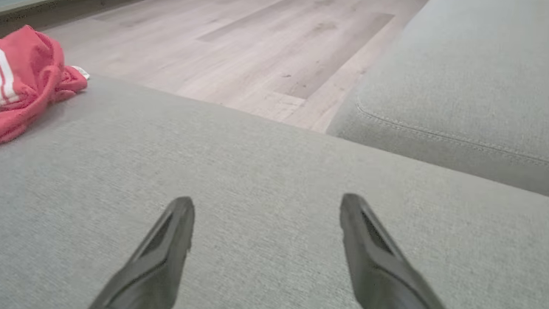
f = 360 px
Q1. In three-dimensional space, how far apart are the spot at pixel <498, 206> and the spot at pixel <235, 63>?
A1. Estimated: 1.343m.

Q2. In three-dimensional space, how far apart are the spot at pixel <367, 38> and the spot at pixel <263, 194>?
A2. Estimated: 1.666m.

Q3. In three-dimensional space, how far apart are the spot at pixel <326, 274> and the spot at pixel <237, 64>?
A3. Estimated: 1.374m.

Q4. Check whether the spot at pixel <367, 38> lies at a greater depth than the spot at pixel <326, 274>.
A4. yep

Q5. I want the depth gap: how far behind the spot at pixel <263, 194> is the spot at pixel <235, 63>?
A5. Close to 1.239m.

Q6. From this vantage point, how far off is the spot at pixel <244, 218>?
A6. About 0.258m from the camera.

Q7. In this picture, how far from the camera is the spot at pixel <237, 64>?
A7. Roughly 1.507m.

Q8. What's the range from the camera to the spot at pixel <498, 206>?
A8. Estimated at 0.289m.

